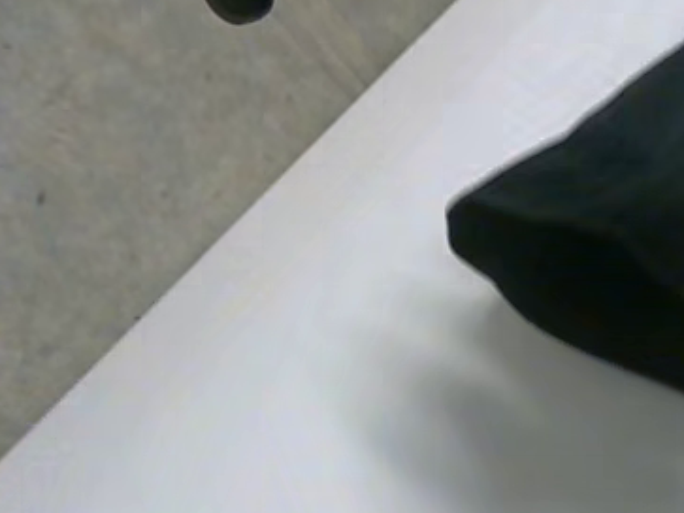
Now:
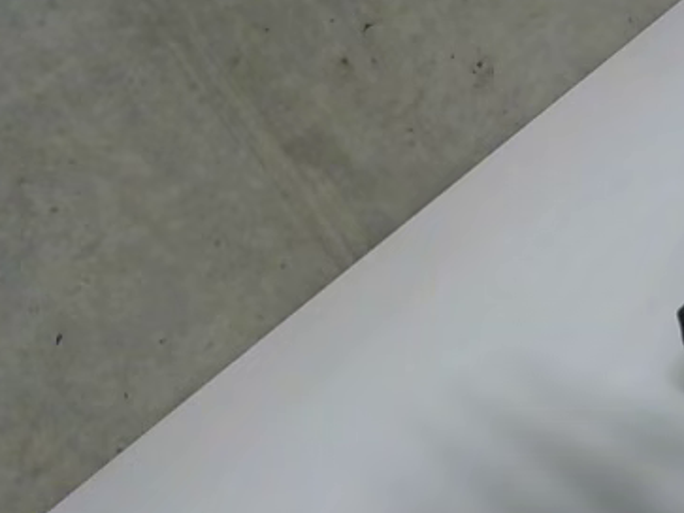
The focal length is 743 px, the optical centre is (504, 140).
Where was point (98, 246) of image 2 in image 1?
[69, 87]
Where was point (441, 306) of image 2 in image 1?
[506, 80]
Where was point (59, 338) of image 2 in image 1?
[42, 198]
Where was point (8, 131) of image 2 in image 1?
out of view
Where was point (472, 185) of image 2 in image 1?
out of view
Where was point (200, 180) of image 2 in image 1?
[177, 3]
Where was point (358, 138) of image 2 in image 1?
out of view
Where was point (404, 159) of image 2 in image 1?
out of view
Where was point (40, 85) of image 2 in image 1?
out of view
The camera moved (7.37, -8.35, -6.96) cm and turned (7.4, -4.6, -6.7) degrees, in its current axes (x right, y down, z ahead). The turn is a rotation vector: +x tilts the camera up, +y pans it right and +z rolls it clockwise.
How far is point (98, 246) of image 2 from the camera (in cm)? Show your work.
Match in image 1: (69, 87)
Lens distortion: small
Without the rotation = (69, 87) rotated by (-7.4, 4.6, 6.7) degrees = (151, 138)
Disparity in y = 138 − 246 = -108 px
Pixels from centre = 138 − 140 = -2 px
Depth = (focal length × move down − pixels from centre × move ahead) / disparity = (743 × (-8.35) − (-2) × (-6.96)) / (-108) = (-6204.05 − 13.92) / (-108) = -6217.97 / (-108) = 57.6 cm
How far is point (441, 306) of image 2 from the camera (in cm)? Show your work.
Match in image 1: (506, 80)
Lens distortion: small
Without the rotation = (506, 80) rotated by (-7.4, 4.6, 6.7) degrees = (567, 180)
Disparity in x = 567 − 441 = 126 px
Pixels from centre = 567 − 504 = 63 px
Depth = (focal length × move right − pixels from centre × move ahead) / disparity = (743 × 7.37 − 63 × (-6.96)) / 126 = (5475.91 − (-438.48)) / 126 = 5914.39 / 126 = 46.9 cm
